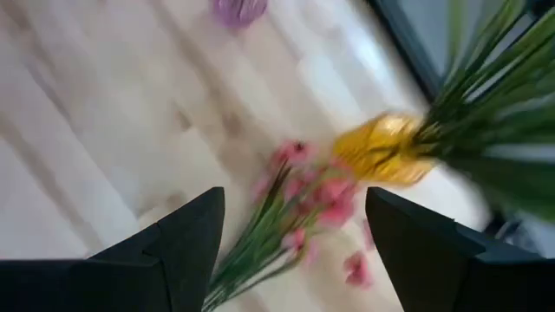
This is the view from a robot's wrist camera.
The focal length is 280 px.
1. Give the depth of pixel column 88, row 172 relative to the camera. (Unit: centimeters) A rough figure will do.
24 centimeters from the camera.
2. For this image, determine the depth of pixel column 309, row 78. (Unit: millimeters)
About 326 millimeters.
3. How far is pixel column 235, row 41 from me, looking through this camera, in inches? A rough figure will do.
Estimated at 12 inches.
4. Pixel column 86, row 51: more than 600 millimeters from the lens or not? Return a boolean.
false
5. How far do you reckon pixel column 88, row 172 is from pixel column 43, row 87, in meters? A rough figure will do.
About 0.08 meters.
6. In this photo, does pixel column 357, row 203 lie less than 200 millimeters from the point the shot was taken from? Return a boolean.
false
